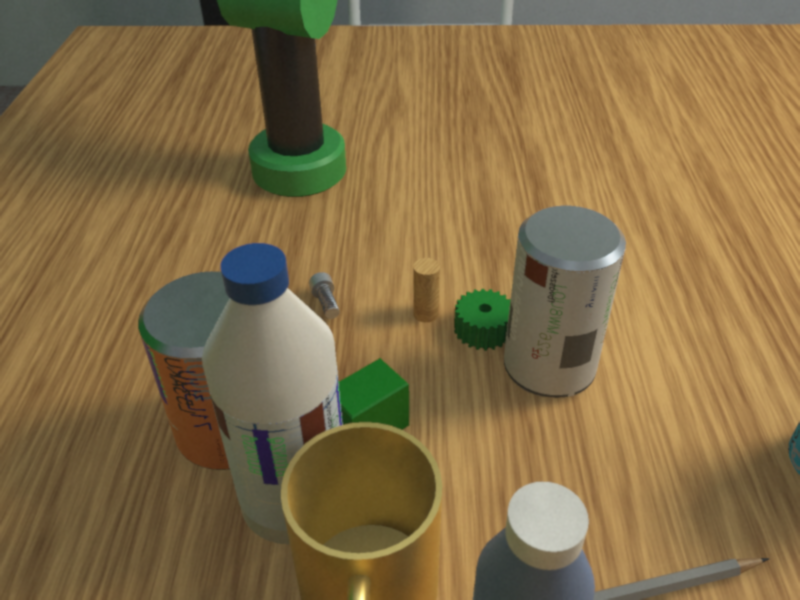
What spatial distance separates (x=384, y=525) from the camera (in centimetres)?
45.0

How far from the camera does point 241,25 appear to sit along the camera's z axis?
0.640 metres

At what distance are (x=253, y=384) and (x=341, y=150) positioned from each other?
1.330 feet

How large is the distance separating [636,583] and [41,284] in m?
0.505

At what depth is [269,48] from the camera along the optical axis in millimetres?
641

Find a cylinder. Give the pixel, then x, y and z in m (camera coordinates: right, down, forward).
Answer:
[426,290], at (0.020, -0.007, 0.566)

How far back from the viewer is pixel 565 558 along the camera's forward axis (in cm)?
28.0

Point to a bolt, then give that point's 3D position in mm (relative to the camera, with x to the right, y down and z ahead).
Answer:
[324,293], at (-59, -5, 593)

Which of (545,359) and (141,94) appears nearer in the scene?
(545,359)

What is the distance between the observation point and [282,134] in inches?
27.33

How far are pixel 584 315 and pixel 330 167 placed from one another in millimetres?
327

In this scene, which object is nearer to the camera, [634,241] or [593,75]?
[634,241]

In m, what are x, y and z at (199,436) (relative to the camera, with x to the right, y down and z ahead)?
(-0.122, 0.083, 0.461)

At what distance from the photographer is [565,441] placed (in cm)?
50.1

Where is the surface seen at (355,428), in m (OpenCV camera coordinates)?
(-0.023, 0.066, 0.391)

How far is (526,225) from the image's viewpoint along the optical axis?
476 millimetres

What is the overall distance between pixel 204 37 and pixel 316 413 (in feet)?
2.531

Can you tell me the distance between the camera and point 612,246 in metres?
0.459

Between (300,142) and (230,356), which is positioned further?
(300,142)
